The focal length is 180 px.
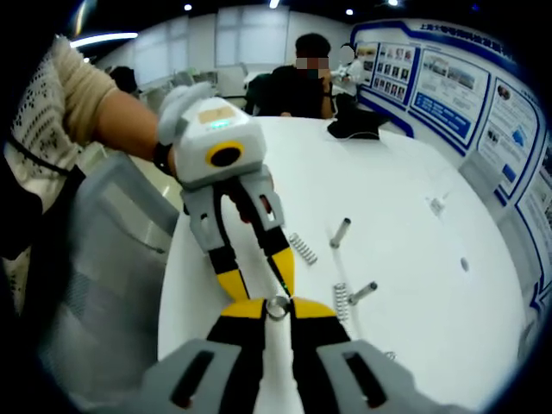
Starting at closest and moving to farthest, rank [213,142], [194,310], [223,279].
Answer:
[213,142] < [223,279] < [194,310]

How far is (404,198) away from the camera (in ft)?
1.190

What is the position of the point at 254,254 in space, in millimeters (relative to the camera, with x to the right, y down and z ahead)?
(-34, 58, 249)

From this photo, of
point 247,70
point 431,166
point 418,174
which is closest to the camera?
point 418,174

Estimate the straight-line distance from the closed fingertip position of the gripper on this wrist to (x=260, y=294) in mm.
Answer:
97

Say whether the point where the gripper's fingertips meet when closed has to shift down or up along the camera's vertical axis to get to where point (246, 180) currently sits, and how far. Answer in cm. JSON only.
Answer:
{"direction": "up", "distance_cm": 9.2}

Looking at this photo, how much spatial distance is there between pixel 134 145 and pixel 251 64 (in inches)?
172.04

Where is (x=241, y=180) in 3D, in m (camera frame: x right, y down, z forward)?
(-0.035, -0.030, 0.165)

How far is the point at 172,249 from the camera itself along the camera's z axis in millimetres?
241

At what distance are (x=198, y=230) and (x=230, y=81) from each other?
4.603 metres

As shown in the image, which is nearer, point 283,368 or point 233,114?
point 233,114

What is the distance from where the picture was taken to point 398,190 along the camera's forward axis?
383 millimetres

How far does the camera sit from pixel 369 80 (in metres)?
2.570

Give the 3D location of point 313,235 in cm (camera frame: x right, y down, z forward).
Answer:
(5.4, 3.5, 27.8)

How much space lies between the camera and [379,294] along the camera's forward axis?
0.699ft

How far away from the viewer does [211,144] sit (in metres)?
0.105

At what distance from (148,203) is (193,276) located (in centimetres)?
13.8

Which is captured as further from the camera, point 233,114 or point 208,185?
point 208,185

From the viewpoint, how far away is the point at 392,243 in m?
0.274

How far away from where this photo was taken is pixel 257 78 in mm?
968

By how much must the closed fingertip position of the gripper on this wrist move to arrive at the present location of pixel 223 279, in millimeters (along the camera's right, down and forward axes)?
(-51, -6, 17)

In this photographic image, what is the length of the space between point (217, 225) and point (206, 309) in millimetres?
121

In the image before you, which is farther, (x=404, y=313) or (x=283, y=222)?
(x=404, y=313)

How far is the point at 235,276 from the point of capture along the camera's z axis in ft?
0.474

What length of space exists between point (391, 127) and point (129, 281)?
340.6cm

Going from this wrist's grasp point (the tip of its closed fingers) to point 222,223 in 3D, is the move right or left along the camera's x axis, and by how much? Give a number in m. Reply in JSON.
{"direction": "left", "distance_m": 0.056}

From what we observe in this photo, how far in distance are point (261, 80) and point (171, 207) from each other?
1.072 meters
